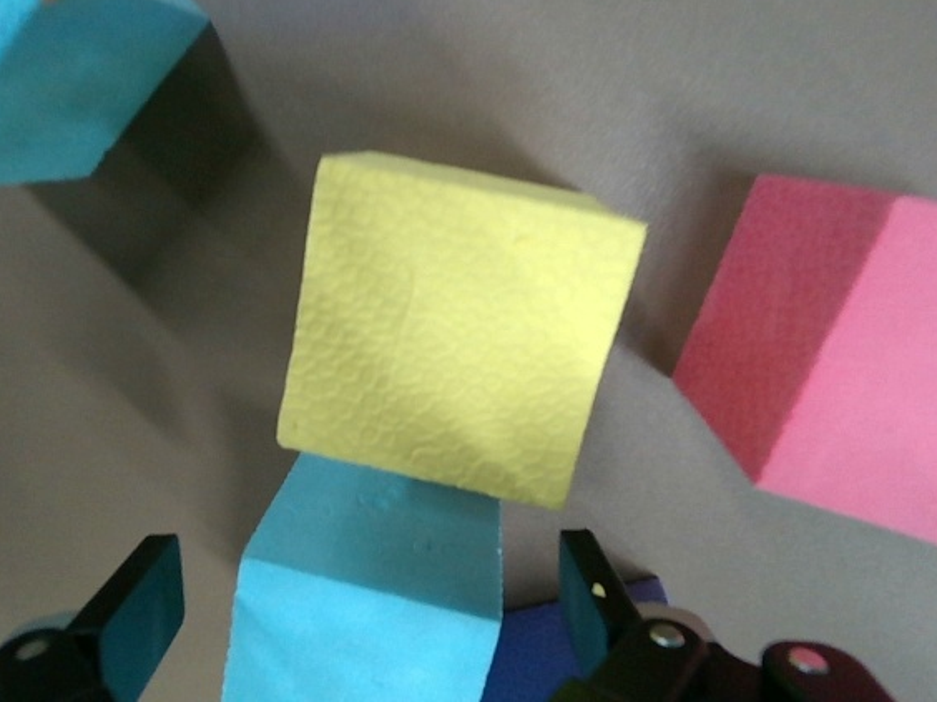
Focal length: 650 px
Q1. If this photo were printed on thin paper and viewed from the back against a light, which side would the crimson cube located at x=809, y=354 be on, right or left?
[A] right
[B] left
A1. B

Q2. If the crimson cube located at x=809, y=354 were shoved to the left across the picture, would it head toward the middle or the edge?
[A] the edge
[B] the middle
A2. B

